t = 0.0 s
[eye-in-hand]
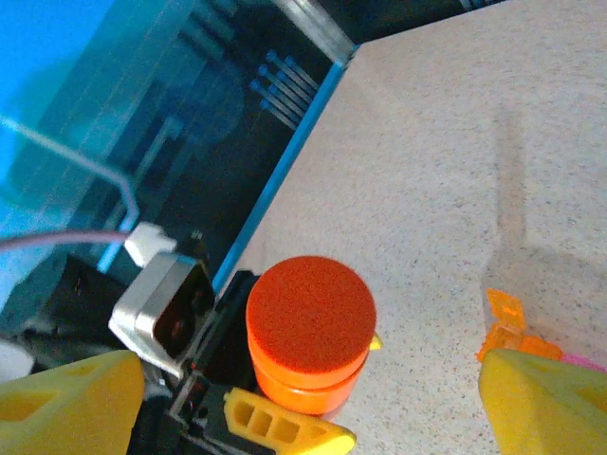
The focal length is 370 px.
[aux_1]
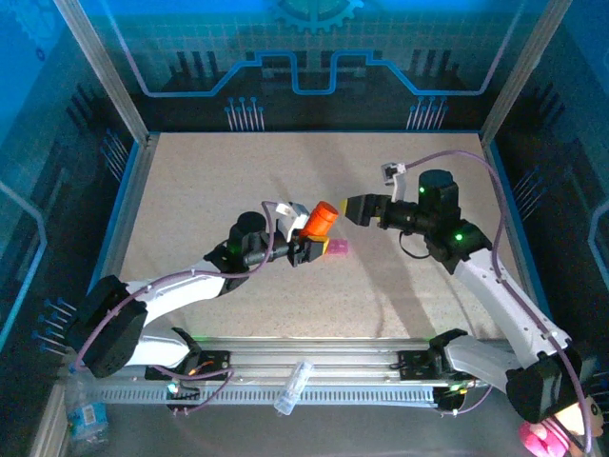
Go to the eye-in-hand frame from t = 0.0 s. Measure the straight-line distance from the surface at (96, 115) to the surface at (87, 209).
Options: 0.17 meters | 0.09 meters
0.17 meters
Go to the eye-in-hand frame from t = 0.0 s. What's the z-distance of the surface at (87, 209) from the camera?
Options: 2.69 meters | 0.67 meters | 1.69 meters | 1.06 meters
0.67 meters
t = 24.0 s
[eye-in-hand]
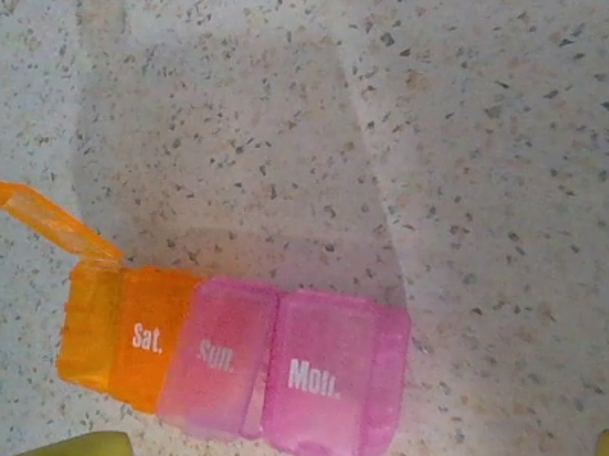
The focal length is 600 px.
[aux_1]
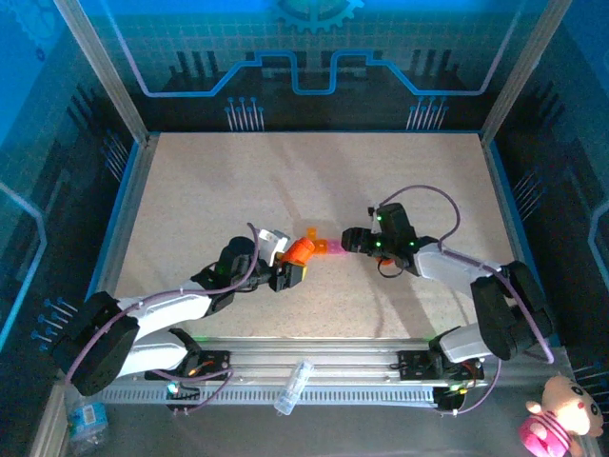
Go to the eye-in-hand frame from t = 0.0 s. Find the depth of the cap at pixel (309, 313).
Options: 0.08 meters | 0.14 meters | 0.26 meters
0.14 meters
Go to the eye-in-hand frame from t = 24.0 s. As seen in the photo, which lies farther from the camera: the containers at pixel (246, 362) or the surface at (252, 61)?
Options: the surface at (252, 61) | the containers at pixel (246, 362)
the surface at (252, 61)
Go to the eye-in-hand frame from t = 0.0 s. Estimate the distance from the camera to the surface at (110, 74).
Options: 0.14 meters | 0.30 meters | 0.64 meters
0.64 meters
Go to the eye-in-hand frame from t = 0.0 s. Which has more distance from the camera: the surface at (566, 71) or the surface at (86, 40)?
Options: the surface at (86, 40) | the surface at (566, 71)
the surface at (86, 40)
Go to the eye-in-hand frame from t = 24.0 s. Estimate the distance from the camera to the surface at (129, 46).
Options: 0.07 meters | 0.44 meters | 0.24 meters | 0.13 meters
0.24 meters
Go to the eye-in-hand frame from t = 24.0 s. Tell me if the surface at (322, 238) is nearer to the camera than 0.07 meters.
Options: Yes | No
No
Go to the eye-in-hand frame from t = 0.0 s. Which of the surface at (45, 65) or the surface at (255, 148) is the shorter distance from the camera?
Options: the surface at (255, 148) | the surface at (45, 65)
the surface at (45, 65)
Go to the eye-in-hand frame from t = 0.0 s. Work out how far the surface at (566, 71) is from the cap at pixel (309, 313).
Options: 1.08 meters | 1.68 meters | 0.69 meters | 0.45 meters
0.45 meters
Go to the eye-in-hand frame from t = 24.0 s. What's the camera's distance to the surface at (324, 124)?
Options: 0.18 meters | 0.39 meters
0.18 meters
